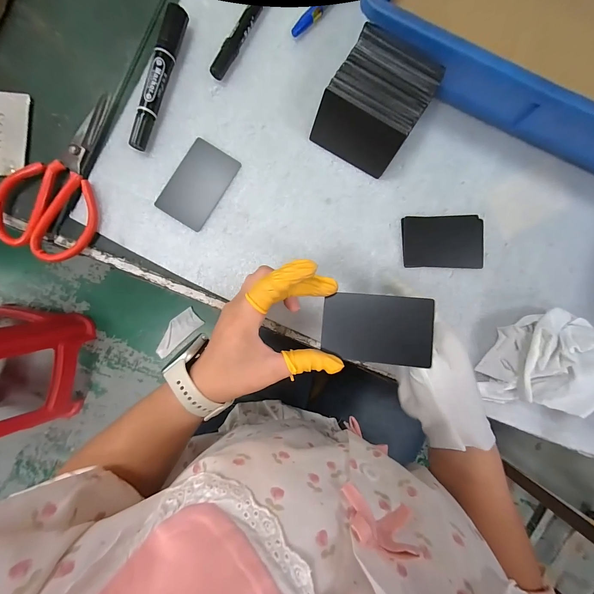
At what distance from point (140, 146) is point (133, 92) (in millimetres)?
61

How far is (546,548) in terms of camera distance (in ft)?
3.268

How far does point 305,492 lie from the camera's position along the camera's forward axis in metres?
0.171

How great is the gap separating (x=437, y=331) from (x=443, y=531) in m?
0.132

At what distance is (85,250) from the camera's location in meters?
0.289

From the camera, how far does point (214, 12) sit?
0.992 feet

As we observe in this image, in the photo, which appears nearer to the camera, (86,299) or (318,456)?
(318,456)

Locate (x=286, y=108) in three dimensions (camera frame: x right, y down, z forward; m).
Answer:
(-0.011, -0.199, 0.303)

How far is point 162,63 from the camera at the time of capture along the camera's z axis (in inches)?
10.92

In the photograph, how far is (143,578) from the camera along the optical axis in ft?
0.419

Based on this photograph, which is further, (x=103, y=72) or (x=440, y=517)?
(x=103, y=72)

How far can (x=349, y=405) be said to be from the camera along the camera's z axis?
475 mm

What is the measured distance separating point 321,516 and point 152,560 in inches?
3.40

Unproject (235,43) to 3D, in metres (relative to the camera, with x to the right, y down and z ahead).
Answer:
(-0.061, -0.254, 0.287)

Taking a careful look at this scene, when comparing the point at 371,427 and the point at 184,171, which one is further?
the point at 371,427

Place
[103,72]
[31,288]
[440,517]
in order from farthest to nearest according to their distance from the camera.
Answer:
[31,288] → [103,72] → [440,517]

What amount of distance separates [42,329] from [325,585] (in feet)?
3.451

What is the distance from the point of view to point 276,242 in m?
0.298

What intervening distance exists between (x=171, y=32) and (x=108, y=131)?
0.113 metres

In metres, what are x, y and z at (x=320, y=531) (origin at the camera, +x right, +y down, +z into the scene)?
(0.013, 0.129, 0.158)

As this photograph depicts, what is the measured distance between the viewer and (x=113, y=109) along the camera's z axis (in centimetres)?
28.9

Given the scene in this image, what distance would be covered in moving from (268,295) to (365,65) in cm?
22.9

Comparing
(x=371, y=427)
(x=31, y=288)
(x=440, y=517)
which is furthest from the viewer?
(x=31, y=288)
